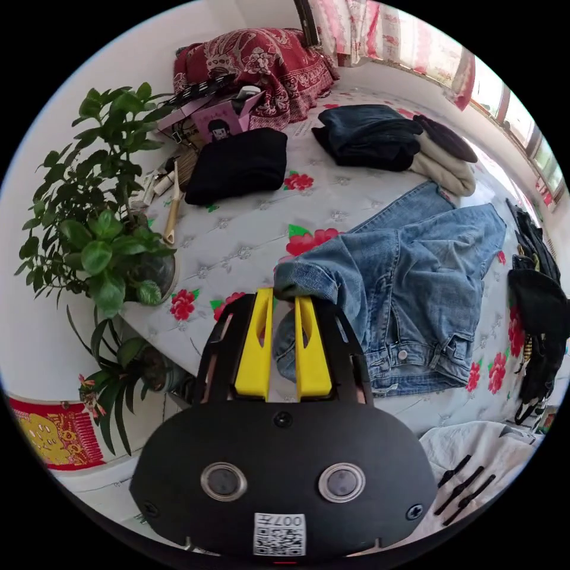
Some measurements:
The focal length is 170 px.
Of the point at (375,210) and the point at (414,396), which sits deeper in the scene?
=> The point at (375,210) is deeper.
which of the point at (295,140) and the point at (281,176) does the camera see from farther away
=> That would be the point at (295,140).
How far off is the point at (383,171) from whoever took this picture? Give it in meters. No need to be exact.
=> I'd say 0.37 m.
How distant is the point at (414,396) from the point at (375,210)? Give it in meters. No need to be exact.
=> Straight line: 0.41 m.
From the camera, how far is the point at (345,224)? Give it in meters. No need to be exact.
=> Around 0.33 m.
